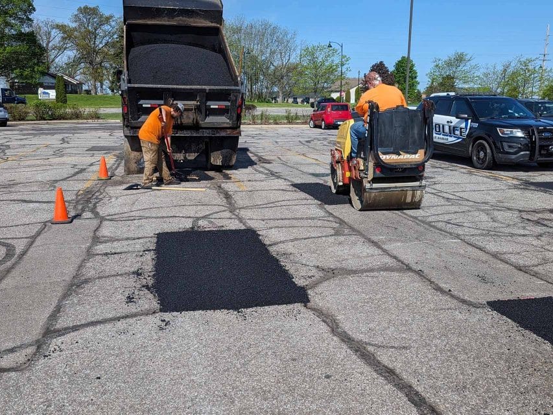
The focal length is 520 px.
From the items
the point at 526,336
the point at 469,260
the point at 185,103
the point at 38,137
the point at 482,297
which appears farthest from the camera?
the point at 38,137

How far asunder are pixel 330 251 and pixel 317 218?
1.56m

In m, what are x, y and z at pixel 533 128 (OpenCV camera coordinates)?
(5.69, -1.76, 11.52)

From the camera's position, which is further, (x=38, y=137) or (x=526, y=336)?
(x=38, y=137)

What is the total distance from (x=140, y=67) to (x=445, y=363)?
30.1 ft

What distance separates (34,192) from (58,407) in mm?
7252

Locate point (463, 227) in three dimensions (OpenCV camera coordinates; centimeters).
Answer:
(248, 27, 690)

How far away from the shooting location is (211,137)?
10758 millimetres

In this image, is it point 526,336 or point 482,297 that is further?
point 482,297

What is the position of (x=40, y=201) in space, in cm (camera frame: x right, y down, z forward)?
(-382, -9, 855)

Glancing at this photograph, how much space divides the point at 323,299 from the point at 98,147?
1496 cm

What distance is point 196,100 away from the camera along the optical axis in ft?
33.4

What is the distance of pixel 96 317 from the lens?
161 inches

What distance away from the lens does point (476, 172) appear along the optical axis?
11894 millimetres

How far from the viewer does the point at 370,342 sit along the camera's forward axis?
3.63 meters

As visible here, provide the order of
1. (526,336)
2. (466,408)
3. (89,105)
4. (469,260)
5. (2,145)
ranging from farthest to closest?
(89,105) > (2,145) > (469,260) > (526,336) > (466,408)

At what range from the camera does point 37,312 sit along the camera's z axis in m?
4.18

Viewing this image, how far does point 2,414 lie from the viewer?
112 inches

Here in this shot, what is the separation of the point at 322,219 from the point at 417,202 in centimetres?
151

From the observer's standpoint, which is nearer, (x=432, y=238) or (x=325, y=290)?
(x=325, y=290)

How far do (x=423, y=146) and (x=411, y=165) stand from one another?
0.32 m

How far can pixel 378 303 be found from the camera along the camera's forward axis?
14.2 feet

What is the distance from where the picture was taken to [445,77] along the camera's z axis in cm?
5626
